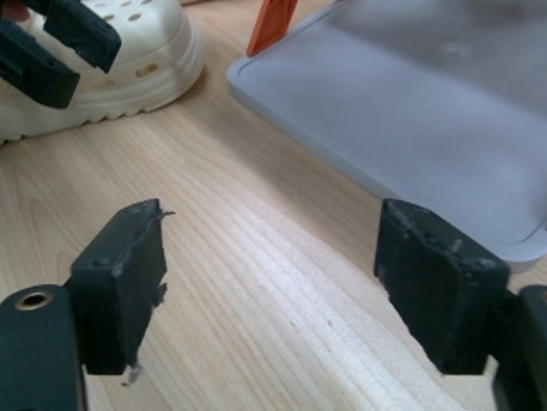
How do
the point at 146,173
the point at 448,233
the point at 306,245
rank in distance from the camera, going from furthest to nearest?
the point at 146,173 > the point at 306,245 > the point at 448,233

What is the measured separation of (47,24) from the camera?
0.207 meters

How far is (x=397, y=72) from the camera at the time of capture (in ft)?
0.906

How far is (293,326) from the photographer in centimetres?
18.5

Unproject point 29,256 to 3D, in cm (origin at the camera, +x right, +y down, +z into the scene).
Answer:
(-15.7, 3.3, 22.5)

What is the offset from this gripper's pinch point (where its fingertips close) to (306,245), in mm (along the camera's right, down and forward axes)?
(20, 16, 98)

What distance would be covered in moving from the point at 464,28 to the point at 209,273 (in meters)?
0.267

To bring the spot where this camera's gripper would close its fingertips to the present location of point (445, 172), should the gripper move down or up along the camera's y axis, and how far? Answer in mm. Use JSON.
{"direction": "up", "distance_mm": 25}

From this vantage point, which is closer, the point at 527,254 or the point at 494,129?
the point at 527,254

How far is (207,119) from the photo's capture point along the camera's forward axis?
0.283m

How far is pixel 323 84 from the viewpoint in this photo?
277mm

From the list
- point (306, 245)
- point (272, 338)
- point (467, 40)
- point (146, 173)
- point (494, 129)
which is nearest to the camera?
point (272, 338)

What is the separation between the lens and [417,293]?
87 mm

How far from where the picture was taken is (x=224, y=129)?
274 mm

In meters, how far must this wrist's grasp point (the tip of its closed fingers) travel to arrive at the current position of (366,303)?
0.099

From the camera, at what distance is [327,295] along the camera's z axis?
19.3cm

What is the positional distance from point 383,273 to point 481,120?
18.1cm

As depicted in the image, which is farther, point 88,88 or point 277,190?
point 88,88

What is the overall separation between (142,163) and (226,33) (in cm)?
16.8

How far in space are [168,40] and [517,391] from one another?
0.277 metres

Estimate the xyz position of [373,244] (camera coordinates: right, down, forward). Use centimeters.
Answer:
(5.4, 2.1, 20.8)

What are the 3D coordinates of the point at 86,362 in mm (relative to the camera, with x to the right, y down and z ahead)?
(-37, 31, 70)

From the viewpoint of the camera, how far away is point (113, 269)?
0.066 m

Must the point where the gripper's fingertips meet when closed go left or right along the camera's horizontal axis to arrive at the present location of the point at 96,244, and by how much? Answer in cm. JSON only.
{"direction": "left", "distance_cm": 3.6}

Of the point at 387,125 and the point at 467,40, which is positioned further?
the point at 467,40

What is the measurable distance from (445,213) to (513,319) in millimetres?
141
